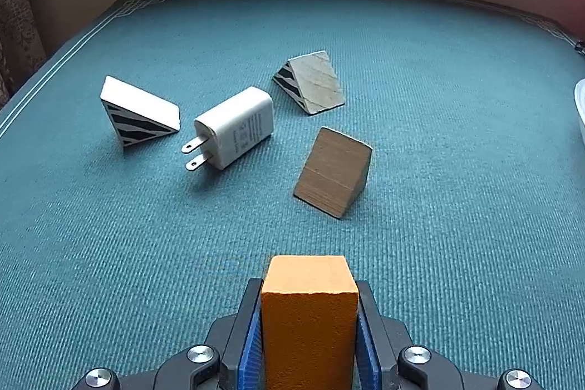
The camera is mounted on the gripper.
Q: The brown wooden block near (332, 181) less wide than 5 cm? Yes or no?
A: Yes
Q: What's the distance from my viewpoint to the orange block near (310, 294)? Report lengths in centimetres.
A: 9.9
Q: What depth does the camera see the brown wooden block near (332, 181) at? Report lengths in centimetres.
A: 17.0
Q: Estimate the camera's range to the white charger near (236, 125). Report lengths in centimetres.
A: 17.8
